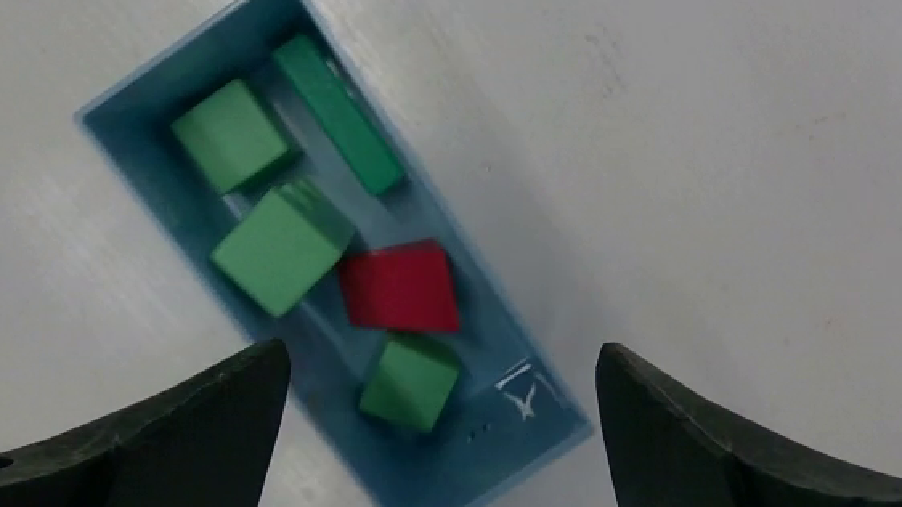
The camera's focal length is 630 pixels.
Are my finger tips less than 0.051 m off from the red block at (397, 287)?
Nope
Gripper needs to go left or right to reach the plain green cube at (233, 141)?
Left
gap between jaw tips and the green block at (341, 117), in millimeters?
107 mm
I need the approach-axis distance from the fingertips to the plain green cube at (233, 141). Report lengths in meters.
0.095 m
